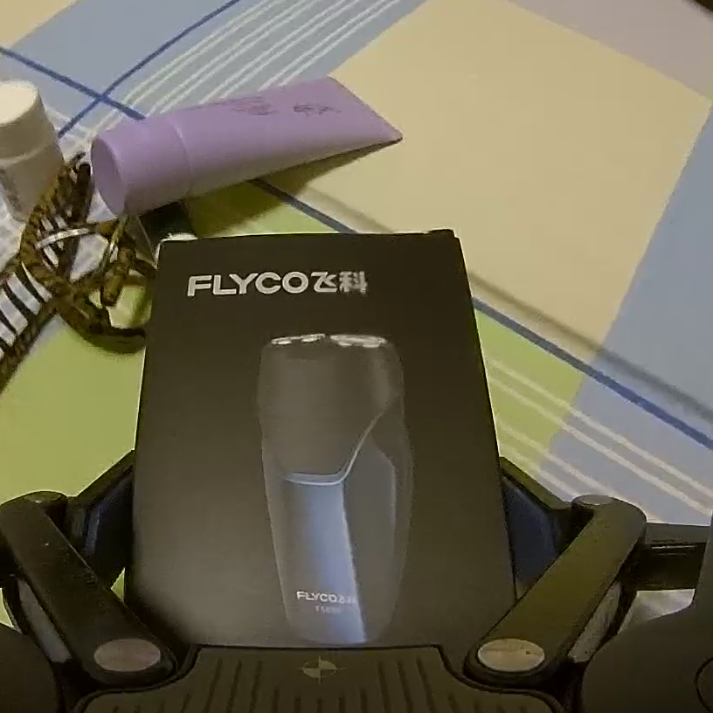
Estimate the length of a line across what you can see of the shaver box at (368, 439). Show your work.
Physical size ≈ 6.8 cm
Opposite edges: (138, 429), (496, 445)
Size in the image = √((496 - 138)² + (445 - 429)²) = 358 px
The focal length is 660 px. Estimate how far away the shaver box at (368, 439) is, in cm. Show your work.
Depth = focal length · physical size / size in the image = 660 · 6.8 / 358 = 12.5 cm
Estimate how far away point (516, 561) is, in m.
0.11
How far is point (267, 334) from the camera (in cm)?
13.2
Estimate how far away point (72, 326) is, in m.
0.20
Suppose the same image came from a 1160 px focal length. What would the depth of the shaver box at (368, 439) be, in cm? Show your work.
Depth = focal length · physical size / size in the image = 1160 · 6.8 / 358 = 22.0 cm
